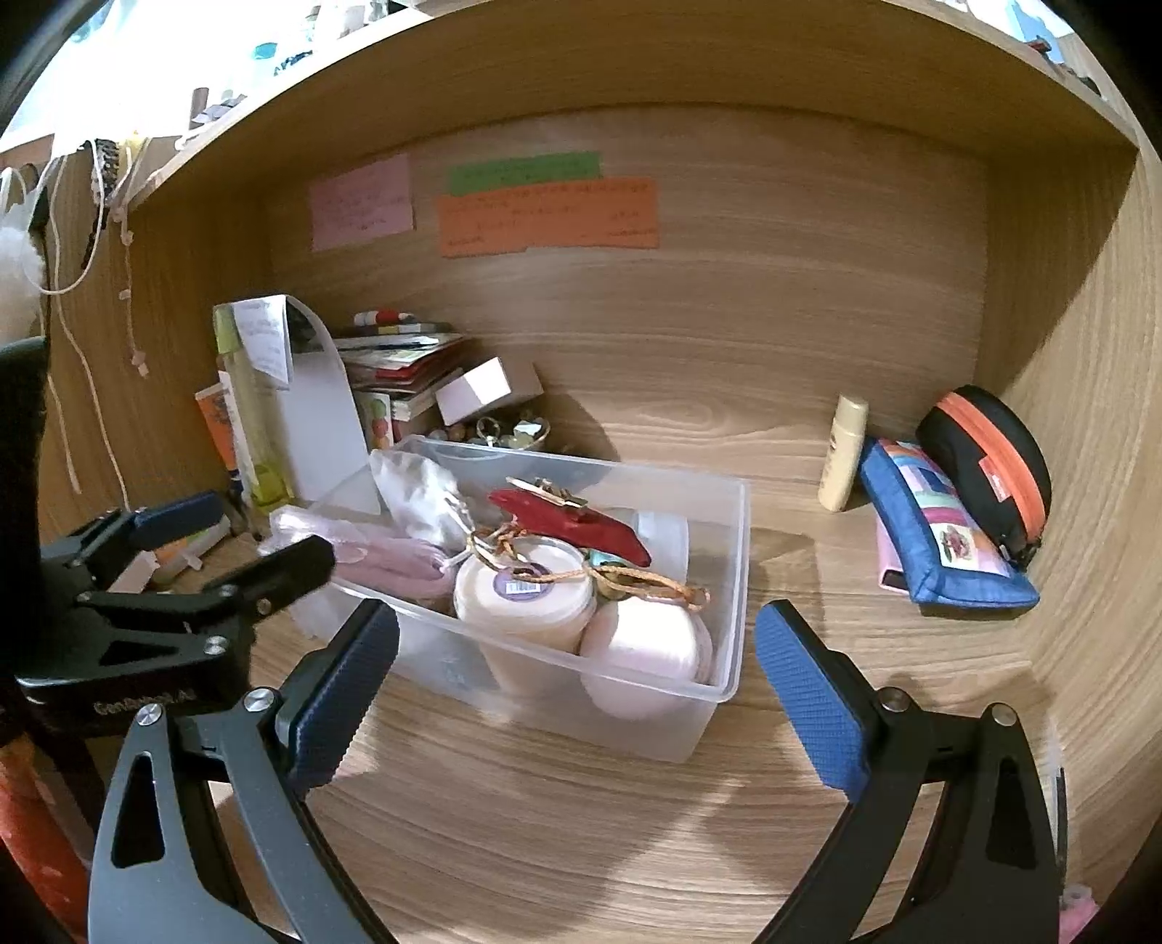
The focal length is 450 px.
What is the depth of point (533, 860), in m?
0.141
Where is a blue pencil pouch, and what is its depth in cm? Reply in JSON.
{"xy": [940, 533], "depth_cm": 21.7}
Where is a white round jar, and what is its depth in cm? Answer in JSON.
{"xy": [523, 600], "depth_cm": 19.9}
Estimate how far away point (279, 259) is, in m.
0.420
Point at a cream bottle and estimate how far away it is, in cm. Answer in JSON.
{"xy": [842, 453], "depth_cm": 32.4}
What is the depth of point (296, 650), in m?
0.244
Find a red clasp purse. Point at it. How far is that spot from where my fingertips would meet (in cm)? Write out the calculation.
Where the fingertips would meet: pixel (578, 606), depth ≈ 12.9 cm
Red clasp purse: pixel (573, 526), depth ≈ 20.2 cm
Forward = object depth − fingertip depth = 20.2 − 12.9 = 7.3 cm
Right of the fingertips ≈ -0.2 cm
Down from the fingertips ≈ -1.7 cm
Distance = √(forward² + right² + down²) = √(7.3² + (-0.2)² + (-1.7)²) = 7.5 cm
